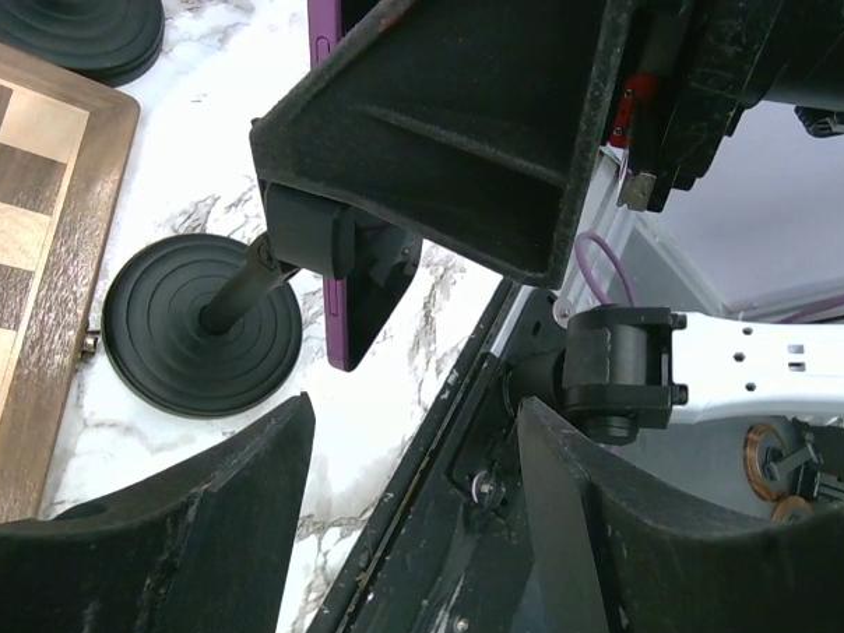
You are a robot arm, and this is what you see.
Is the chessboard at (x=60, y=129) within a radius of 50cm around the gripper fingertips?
Yes
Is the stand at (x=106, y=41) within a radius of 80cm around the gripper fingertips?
Yes
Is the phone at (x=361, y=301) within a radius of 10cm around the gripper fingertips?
Yes
